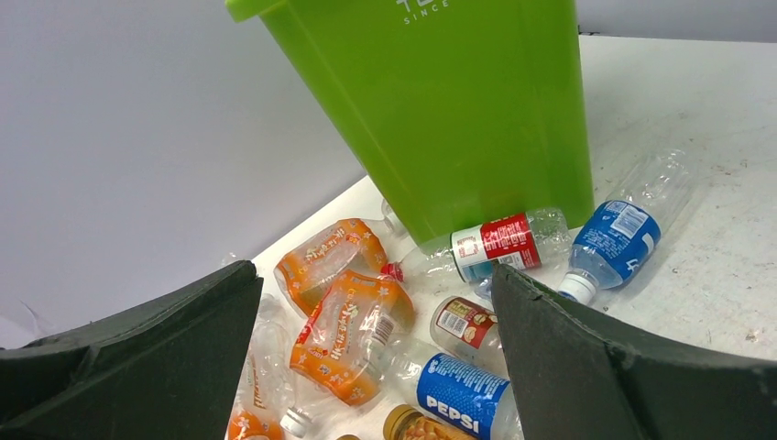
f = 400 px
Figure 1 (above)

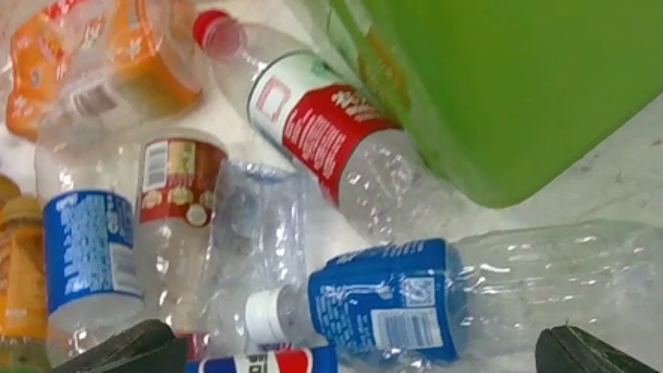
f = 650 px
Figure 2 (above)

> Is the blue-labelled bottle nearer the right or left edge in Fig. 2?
right
